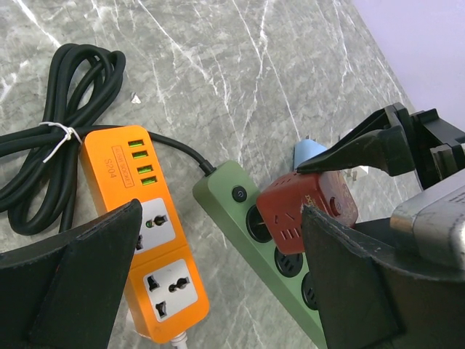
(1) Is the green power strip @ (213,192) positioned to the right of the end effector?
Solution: no
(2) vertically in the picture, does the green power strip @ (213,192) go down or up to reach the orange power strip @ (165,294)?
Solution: down
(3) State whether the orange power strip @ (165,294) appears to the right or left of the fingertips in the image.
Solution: left
